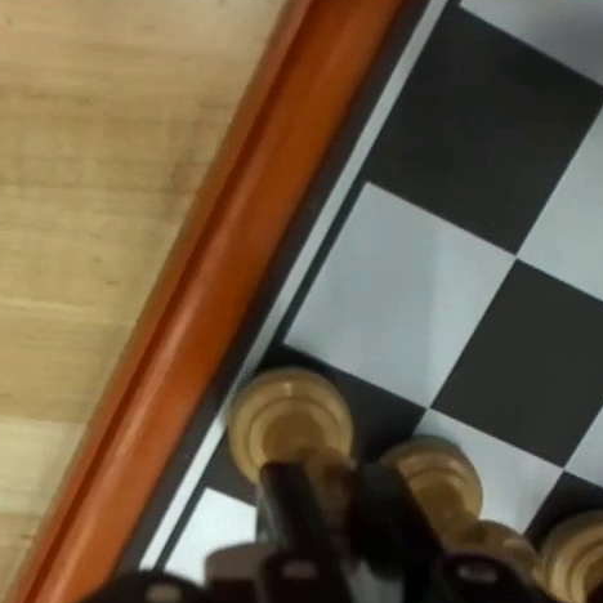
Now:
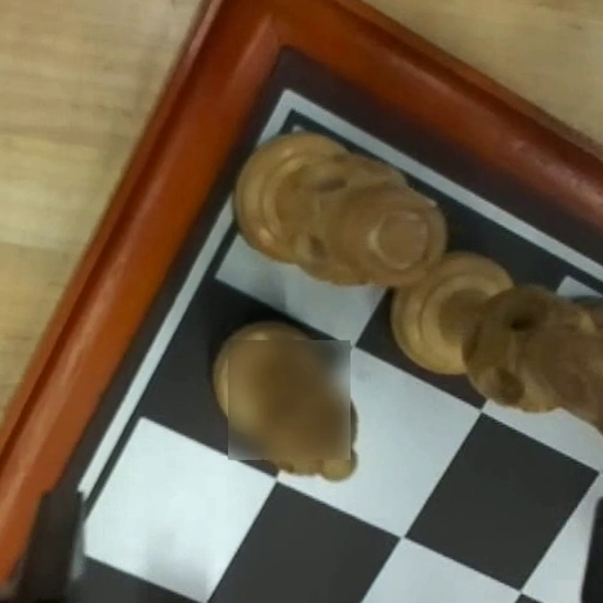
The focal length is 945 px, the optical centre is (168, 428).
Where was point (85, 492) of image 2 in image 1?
[300, 275]
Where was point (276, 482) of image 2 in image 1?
[515, 260]
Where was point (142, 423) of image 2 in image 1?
[366, 189]
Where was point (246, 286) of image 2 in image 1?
[495, 17]
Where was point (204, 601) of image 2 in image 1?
[427, 405]
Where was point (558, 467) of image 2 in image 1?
out of view
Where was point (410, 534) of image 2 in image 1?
out of view
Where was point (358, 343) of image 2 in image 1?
out of view
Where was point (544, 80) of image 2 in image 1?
out of view
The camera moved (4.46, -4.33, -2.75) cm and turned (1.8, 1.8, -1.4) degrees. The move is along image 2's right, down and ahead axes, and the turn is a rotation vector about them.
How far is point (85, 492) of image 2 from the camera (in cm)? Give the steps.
Same point in image 1: (300, 275)
Lens distortion: small
Corrected for the turn = (300, 275) rotated by (-1.8, -1.8, 1.4) degrees = (273, 309)
Shift in x = 273 − 85 = 188 px
Pixels from centre = 273 − 168 = 105 px
Depth = (focal length × move right − pixels from centre × move ahead) ÷ shift = (945 × 4.46 − 105 × (-2.75)) ÷ 188 = (4214.7 − (-288.75)) ÷ 188 = 4503.45 ÷ 188 = 24.0 cm
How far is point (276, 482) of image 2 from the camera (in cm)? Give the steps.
Same point in image 1: (515, 260)
Lens distortion: small
Corrected for the turn = (515, 260) rotated by (-1.8, -1.8, 1.4) degrees = (484, 300)
Shift in x = 484 − 276 = 208 px
Pixels from centre = 484 − 168 = 316 px
Depth = (focal length × move right − pixels from centre × move ahead) ÷ shift = (945 × 4.46 − 316 × (-2.75)) ÷ 208 = (4214.7 − (-869)) ÷ 208 = 5083.7 ÷ 208 = 24.4 cm
